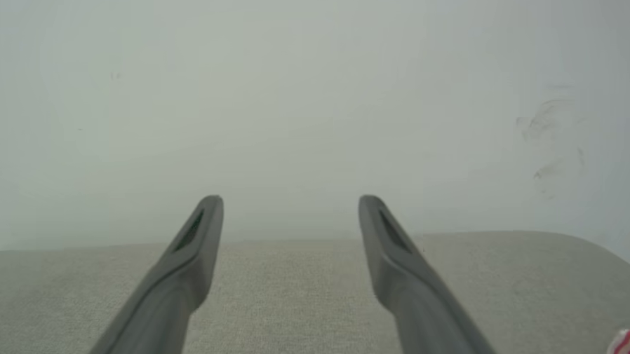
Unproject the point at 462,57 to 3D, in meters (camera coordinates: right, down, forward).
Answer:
(0.231, -0.188, 0.562)

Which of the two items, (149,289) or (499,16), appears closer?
(149,289)

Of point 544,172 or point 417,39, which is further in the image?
point 544,172

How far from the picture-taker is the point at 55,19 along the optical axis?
1.873 feet

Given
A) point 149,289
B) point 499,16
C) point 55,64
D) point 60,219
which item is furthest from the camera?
point 60,219

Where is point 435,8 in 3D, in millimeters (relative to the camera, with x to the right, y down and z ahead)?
(182, -257, 541)

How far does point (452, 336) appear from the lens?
0.067 metres

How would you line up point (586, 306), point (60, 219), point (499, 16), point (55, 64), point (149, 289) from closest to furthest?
point (149, 289)
point (586, 306)
point (499, 16)
point (55, 64)
point (60, 219)

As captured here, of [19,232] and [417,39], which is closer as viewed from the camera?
[417,39]

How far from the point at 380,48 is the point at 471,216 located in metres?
0.343

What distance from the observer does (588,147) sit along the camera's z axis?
598 mm

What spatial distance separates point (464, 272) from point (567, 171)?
0.363 metres

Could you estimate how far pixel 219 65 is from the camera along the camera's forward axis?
23.00 inches

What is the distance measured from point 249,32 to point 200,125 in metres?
0.185

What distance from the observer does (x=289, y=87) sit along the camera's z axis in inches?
23.27

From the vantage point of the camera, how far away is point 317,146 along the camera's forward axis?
2.036 ft

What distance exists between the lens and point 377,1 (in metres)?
0.542

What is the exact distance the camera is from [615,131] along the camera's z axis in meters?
0.586

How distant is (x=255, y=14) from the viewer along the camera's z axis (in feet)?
1.824

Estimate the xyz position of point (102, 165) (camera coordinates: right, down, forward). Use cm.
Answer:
(-42.8, -2.3, 65.9)

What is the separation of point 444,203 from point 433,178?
5.4cm

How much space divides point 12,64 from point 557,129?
38.68 inches

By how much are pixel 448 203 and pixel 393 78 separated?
0.249 m
